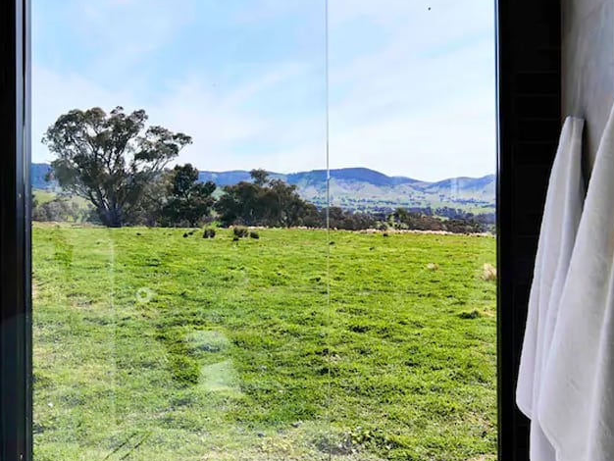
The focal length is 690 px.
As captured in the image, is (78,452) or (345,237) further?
(345,237)

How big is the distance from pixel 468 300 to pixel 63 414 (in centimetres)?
141

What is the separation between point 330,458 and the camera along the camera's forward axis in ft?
5.36

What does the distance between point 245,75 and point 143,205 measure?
14.4 inches

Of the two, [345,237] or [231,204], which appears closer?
[231,204]

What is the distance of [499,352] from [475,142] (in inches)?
28.2

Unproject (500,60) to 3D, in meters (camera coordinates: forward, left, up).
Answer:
(2.33, -0.65, 0.58)

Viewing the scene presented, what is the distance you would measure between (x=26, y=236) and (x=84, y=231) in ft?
0.42

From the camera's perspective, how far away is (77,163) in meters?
1.49

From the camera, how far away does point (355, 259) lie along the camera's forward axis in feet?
7.45

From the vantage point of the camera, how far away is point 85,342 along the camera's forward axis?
1511 millimetres

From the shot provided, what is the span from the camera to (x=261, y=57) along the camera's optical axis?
4.97ft

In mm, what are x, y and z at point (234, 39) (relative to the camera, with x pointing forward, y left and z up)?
(1513, 162, 426)

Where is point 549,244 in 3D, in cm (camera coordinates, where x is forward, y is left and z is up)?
(197, -68, -4)

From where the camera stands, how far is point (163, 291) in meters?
1.51

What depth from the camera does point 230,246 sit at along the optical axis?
1.52 m

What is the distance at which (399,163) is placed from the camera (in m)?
2.37

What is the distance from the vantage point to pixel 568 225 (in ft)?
6.09

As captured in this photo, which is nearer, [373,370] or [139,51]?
[139,51]

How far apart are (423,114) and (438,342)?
2.58 ft

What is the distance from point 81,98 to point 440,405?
1.59m
